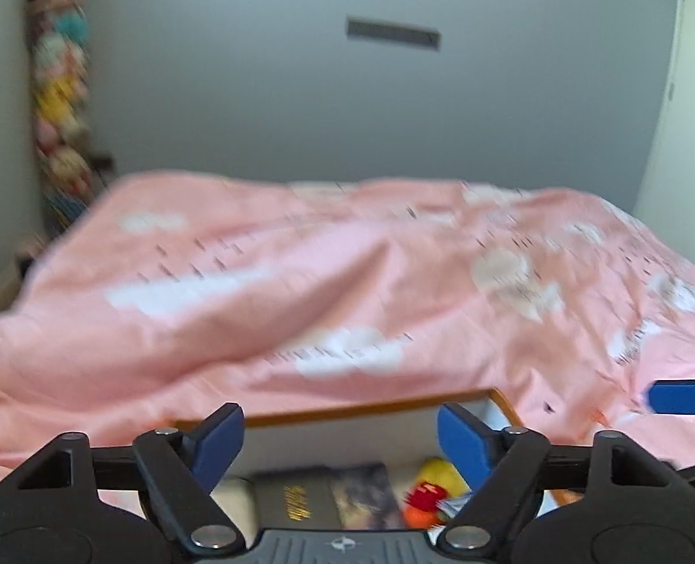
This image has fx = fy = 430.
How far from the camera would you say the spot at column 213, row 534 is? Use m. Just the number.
0.06
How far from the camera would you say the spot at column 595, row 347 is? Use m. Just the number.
0.63
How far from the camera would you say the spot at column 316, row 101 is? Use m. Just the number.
1.84
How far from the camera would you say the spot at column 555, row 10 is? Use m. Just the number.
1.67
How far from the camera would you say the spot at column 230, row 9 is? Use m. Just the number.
1.57
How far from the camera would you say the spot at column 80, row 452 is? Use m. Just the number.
0.08
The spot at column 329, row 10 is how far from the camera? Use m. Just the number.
1.64
